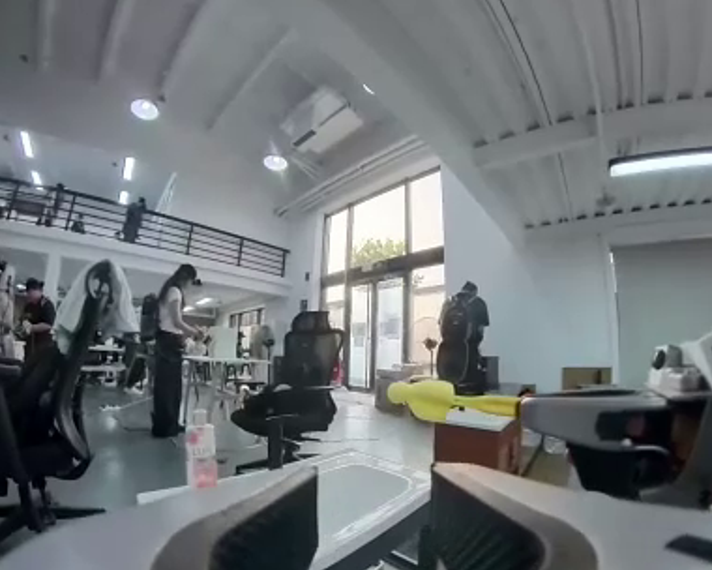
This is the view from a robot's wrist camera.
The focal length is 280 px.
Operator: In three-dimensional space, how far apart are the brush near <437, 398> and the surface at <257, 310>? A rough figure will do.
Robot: 8.0 metres
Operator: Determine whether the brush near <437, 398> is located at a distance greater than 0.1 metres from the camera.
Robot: yes
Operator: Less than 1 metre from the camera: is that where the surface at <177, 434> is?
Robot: no
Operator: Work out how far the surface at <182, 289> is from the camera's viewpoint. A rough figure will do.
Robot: 2.4 metres
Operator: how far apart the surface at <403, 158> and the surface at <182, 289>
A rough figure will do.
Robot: 4.4 metres
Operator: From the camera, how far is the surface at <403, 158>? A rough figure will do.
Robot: 5.1 metres
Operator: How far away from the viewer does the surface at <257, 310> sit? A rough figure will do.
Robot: 7.7 metres
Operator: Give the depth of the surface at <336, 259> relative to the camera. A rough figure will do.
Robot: 6.7 metres
